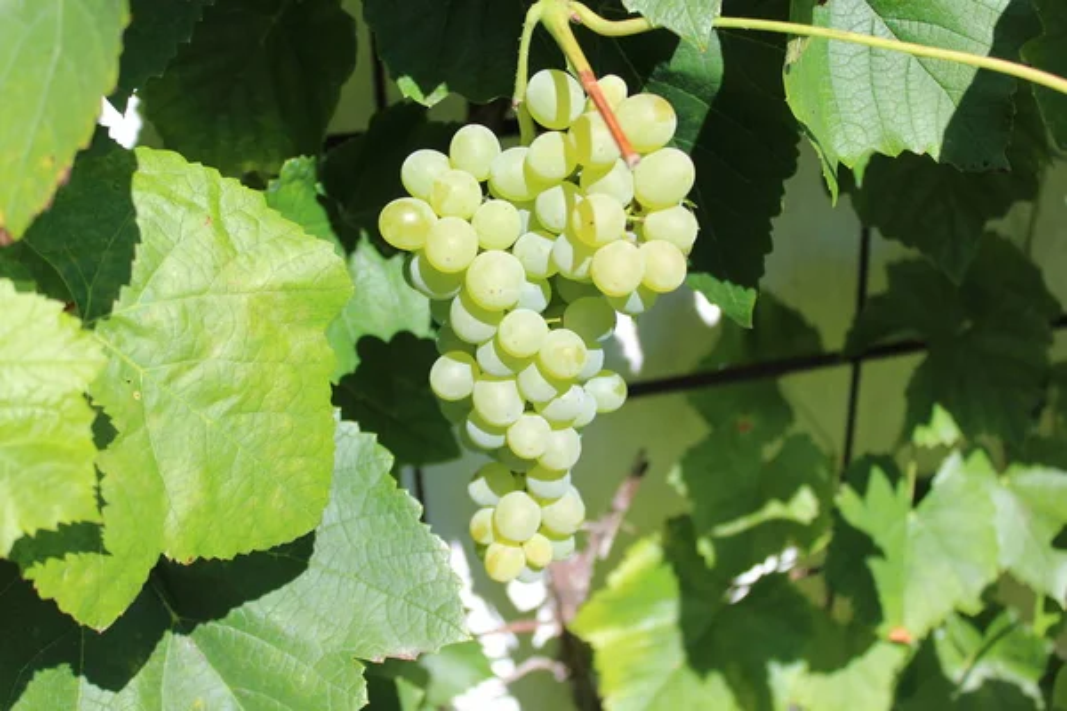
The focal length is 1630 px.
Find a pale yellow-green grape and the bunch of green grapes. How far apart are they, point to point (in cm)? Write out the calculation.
Pale yellow-green grape: at (664, 178), depth ≈ 45.8 cm
Bunch of green grapes: at (539, 294), depth ≈ 47.9 cm
Offset in the image plane ≈ 4.7 cm
Depth offset = 47.9 - 45.8 = 2.1 cm
Total distance = √(offset in the image plane² + depth offset²) = √(4.7² + 2.1²) = 5.1 cm
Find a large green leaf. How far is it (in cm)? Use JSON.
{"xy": [208, 388], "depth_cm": 47.5}
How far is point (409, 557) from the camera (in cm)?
52.8
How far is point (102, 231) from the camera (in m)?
0.474
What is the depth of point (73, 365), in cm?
42.4
